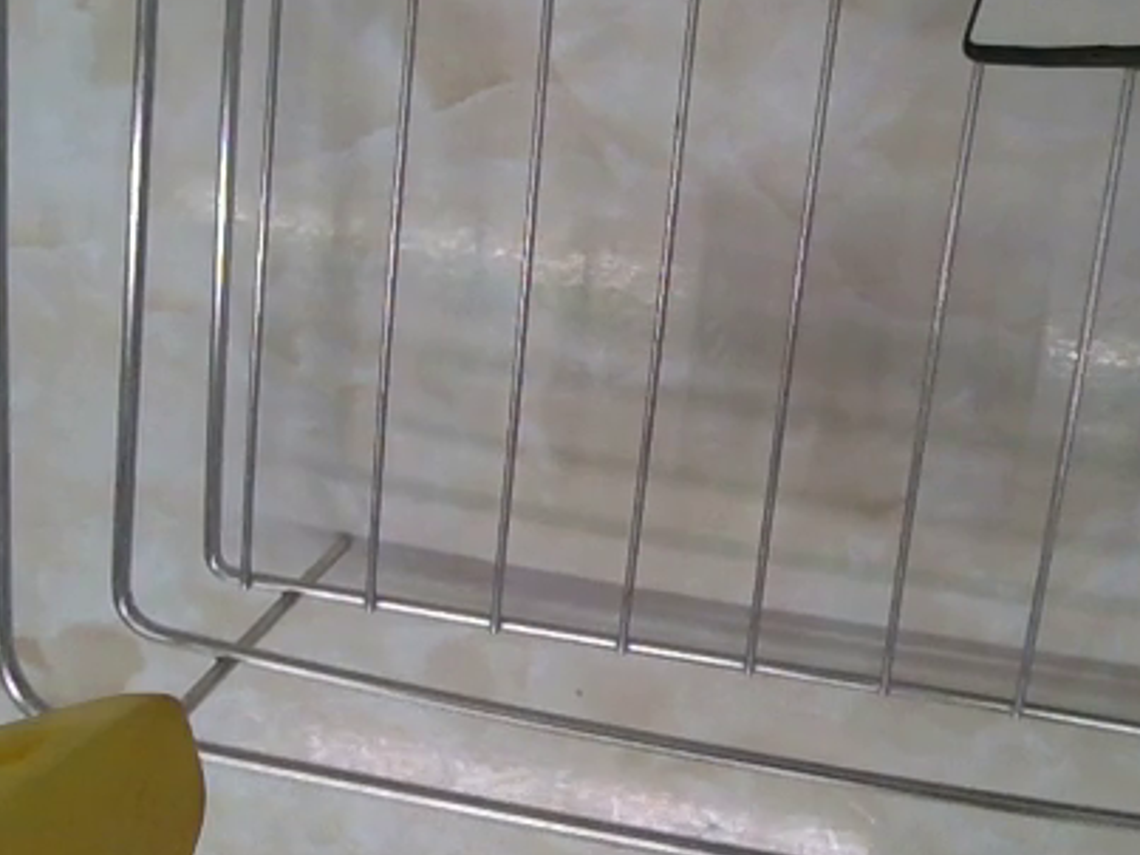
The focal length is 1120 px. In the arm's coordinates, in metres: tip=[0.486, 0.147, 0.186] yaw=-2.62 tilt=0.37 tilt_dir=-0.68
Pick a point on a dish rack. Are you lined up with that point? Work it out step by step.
Dish rack: pixel (683, 349)
Spot straight below the gripper: (838, 400)
Offset right in the image ~ -0.037 m
Offset up in the image ~ 0.011 m
Image right, in the arm's axes = (cos(yaw), sin(yaw)) = (cos(-2.62), sin(-2.62)) = (-0.867, -0.498)
Image up, in the arm's axes = (-sin(yaw), cos(yaw)) = (0.498, -0.867)
Move = offset right * image right + offset up * image up = -0.037 * (-0.867, -0.498) + 0.011 * (0.498, -0.867) = (0.038, 0.009) m
New position = tip + move = (0.486, 0.147) + (0.038, 0.009) = (0.524, 0.156) m
Length of the move = sqrt(0.038**2 + 0.009**2) = 0.039 m
Lined up (within 0.02 m)? 0.039 >= 0.02, so no
